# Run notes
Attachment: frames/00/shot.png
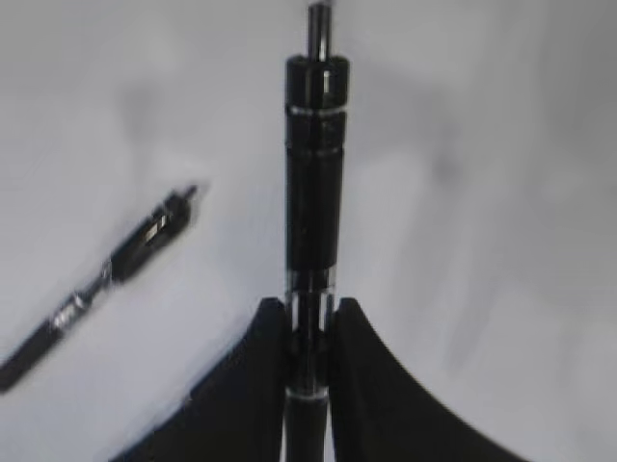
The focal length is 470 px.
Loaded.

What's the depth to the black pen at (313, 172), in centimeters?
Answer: around 9.1 centimeters
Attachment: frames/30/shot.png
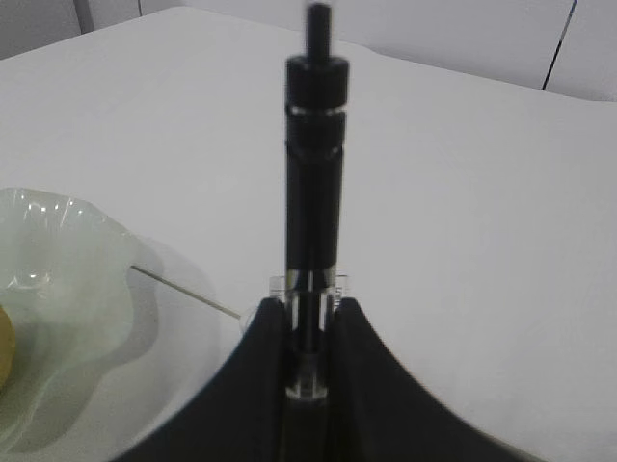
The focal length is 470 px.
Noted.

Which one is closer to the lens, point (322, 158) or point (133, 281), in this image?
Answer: point (322, 158)
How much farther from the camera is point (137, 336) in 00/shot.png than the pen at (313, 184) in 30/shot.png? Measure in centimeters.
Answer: 13.9 centimeters
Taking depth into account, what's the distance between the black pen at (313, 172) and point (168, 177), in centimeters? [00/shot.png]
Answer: around 15.0 centimeters
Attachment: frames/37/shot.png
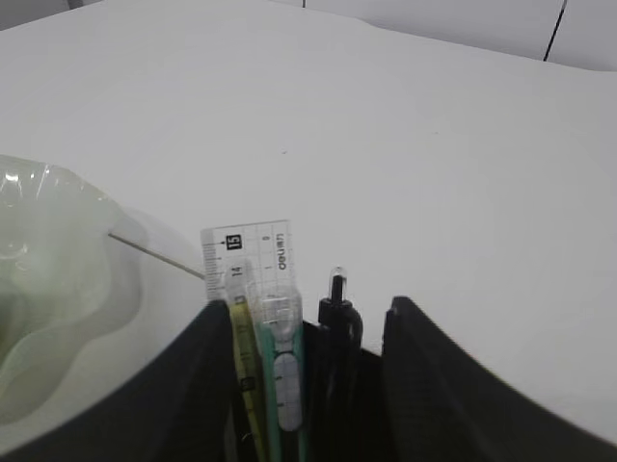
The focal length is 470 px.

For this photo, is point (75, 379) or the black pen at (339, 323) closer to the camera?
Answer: the black pen at (339, 323)
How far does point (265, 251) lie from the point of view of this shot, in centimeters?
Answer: around 16.1 centimeters
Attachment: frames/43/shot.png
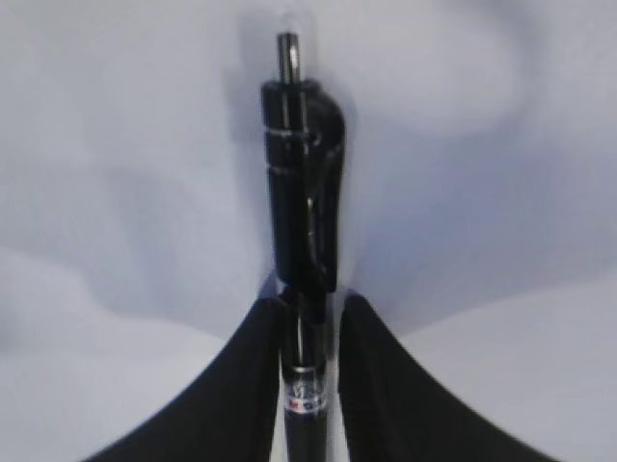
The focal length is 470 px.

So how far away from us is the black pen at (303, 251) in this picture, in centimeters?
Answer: around 10.2 centimeters
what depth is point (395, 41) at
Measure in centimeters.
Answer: around 8.9 centimeters
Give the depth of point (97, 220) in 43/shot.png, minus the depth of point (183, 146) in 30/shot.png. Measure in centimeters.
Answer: -41.0 centimeters
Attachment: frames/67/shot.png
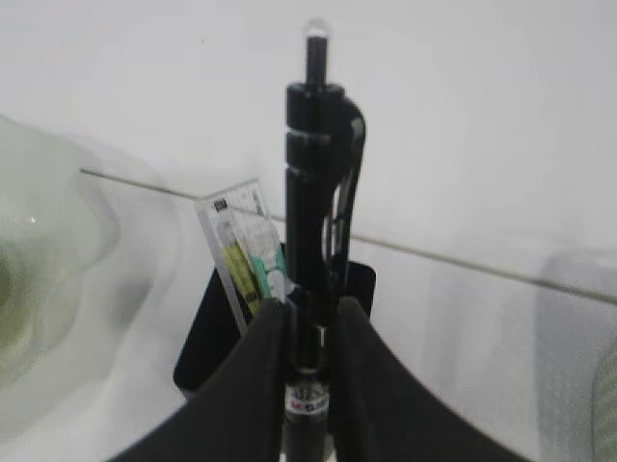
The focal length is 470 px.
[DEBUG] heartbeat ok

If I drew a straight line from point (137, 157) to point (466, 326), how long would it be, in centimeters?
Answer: around 27.9 centimeters
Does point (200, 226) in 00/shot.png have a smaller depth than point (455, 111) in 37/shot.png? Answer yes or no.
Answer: yes
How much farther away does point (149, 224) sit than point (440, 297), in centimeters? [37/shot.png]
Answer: around 5.1 centimeters
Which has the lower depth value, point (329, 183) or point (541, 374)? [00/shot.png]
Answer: point (329, 183)
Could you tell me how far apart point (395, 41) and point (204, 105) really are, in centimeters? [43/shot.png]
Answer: around 4.0 centimeters
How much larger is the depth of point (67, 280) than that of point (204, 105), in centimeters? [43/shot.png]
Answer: around 2.3 centimeters
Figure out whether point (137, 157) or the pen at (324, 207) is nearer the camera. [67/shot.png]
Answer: the pen at (324, 207)
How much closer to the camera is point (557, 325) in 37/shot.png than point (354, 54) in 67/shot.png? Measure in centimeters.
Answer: 15.1 centimeters
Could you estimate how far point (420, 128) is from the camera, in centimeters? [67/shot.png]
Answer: around 40.6 centimeters
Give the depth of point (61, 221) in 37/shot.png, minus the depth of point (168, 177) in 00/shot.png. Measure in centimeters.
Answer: 10.2 centimeters
